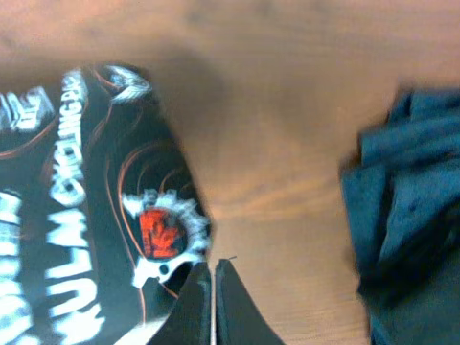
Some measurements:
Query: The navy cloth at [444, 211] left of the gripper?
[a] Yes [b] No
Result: b
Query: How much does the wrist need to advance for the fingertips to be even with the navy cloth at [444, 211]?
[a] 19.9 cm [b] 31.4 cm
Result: a
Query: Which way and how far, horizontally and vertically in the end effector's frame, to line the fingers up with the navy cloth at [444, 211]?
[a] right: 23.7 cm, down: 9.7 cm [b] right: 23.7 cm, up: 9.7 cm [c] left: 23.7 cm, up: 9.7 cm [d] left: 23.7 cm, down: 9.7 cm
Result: a
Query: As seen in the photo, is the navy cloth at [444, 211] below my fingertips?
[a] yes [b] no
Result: b
